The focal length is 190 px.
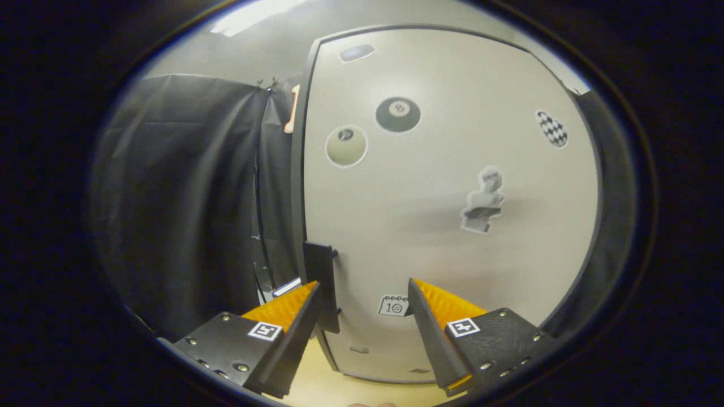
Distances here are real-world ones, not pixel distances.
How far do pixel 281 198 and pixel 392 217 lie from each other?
2.073 ft

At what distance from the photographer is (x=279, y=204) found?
2.198 ft

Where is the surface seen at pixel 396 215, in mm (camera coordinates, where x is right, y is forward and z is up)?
(24, 147, -4)

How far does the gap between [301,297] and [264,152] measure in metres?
0.695

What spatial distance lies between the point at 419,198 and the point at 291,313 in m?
0.130

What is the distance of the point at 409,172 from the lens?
140 millimetres

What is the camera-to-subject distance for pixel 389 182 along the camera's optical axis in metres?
0.147

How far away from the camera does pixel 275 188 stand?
659mm

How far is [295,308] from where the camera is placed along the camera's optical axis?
0.097 m

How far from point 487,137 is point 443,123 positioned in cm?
3.9

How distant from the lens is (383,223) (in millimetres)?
151

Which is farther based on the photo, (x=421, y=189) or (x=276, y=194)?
(x=276, y=194)

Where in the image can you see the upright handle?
[322, 283]

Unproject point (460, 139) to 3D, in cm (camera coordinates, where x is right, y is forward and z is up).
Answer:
(7.4, 12.3, 6.5)

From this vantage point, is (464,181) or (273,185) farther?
(273,185)

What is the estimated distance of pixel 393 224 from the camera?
5.82 inches

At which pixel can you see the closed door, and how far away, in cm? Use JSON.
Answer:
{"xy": [453, 187], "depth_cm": 12.9}

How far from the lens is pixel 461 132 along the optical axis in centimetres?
12.2
